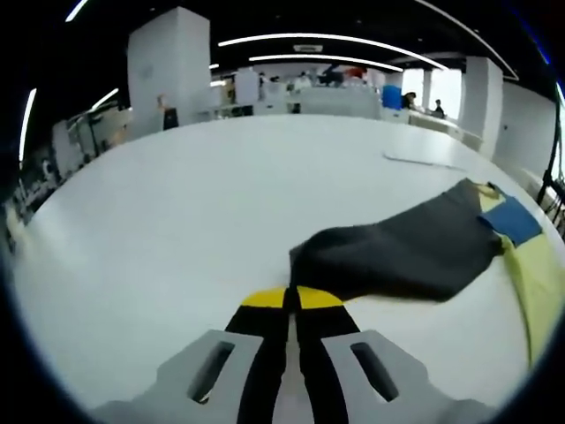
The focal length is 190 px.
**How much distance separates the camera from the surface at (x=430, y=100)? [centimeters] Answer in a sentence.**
Measured from the camera, the surface at (x=430, y=100) is 381.1 cm away.

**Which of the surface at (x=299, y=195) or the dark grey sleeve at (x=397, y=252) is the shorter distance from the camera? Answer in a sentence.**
In the comparison between the surface at (x=299, y=195) and the dark grey sleeve at (x=397, y=252), the closer to the camera is the dark grey sleeve at (x=397, y=252).

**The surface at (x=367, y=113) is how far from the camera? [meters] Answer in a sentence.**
The surface at (x=367, y=113) appears at a camera distance of 0.892 m.

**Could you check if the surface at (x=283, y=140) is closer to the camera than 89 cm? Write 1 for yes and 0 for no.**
1

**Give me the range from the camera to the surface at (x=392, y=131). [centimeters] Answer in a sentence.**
In camera coordinates, the surface at (x=392, y=131) has a depth of 64.0 cm.

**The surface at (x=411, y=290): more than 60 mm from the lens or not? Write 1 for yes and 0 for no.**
1

